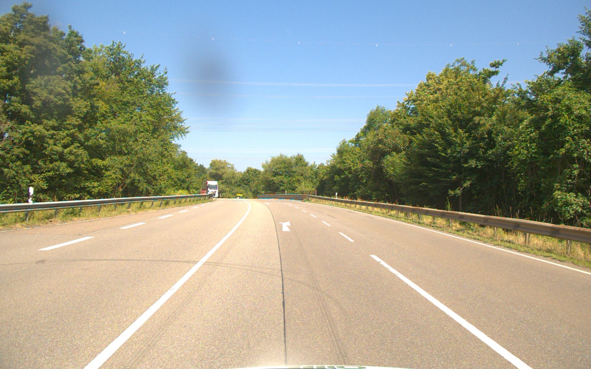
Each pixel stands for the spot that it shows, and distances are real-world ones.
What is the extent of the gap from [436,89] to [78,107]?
98.2 ft

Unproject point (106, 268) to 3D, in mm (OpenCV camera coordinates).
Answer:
(-3509, 1511, 9009)

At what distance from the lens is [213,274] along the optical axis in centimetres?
866

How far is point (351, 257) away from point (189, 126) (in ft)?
207

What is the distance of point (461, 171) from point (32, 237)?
86.8ft

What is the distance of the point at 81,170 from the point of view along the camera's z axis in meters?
39.8

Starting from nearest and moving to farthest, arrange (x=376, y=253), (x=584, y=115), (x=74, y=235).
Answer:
(x=376, y=253)
(x=74, y=235)
(x=584, y=115)

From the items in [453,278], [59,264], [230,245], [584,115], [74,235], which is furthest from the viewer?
[584,115]

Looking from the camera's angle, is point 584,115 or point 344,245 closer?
point 344,245

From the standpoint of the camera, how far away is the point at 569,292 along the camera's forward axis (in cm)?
738

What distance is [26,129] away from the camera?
33.3 metres

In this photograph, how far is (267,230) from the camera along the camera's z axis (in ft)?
57.4

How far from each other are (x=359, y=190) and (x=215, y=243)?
124 feet

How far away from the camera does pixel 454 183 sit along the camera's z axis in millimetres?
34801

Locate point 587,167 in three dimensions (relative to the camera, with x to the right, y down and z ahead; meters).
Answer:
(10.66, -0.49, 18.46)

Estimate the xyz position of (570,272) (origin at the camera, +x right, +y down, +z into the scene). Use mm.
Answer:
(4989, 1611, 9186)

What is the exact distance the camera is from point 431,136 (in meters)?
32.6

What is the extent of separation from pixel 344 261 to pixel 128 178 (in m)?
39.2

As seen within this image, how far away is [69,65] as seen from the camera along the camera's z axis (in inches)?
1418

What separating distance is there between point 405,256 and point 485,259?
5.71 feet

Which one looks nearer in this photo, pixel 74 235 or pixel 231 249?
pixel 231 249

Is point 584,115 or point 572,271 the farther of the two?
point 584,115

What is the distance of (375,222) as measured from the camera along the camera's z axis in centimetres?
2226
